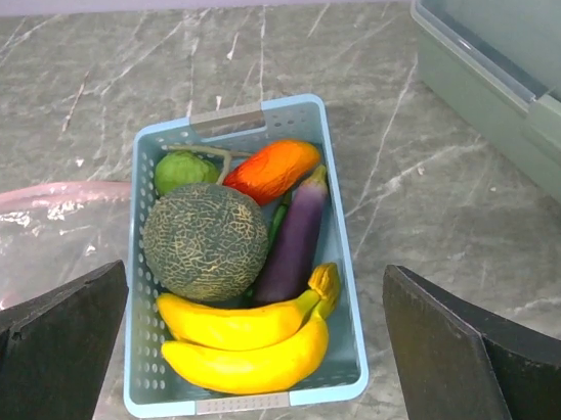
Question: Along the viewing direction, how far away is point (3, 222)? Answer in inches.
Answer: 23 in

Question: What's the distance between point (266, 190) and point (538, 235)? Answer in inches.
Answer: 11 in

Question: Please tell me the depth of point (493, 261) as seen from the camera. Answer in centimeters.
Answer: 45 cm

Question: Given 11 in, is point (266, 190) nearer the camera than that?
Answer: no

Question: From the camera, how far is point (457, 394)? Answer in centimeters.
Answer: 9 cm

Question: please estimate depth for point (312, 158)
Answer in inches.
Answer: 19 in

